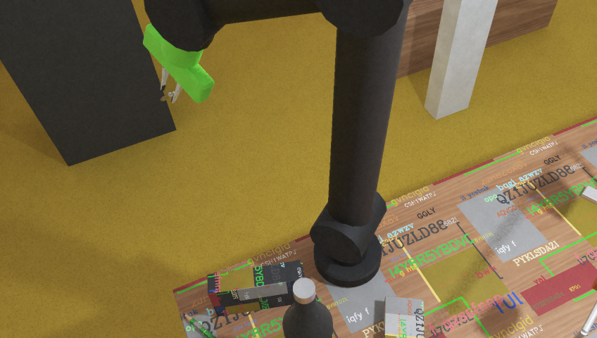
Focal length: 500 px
Q: Can you measure the spot at (254, 123) to the box near (253, 288)? A rough figure will do. Use a full sentence.
A: From the spot at (254, 123) to the box near (253, 288) it is 1340 millimeters.
Q: Would you say the spot at (229, 336) or the spot at (293, 2) is farther from the camera? Use a full sentence.
A: Looking at the spot at (229, 336) and the spot at (293, 2), the one further back is the spot at (229, 336).
Q: Could you work out the distance between the spot at (385, 108) and the spot at (210, 298)? A rough figure will do. Use a full sentence.
A: The real-world distance between the spot at (385, 108) and the spot at (210, 298) is approximately 482 millimeters.
Q: Depth of the box near (253, 288) from the viewer? A rough figure will do. Use a full sentence.
A: By my estimate, the box near (253, 288) is 891 millimeters from the camera.
Q: Give me the range from the camera to the spot at (254, 123). A rough figure will do. Use a full sentence.
A: The distance from the camera to the spot at (254, 123) is 2162 millimeters.
Q: is the spot at (210, 298) behind the spot at (151, 139) depth-wise
A: no
Q: Tell me if the spot at (65, 157) is farther away than the spot at (385, 108).
A: yes
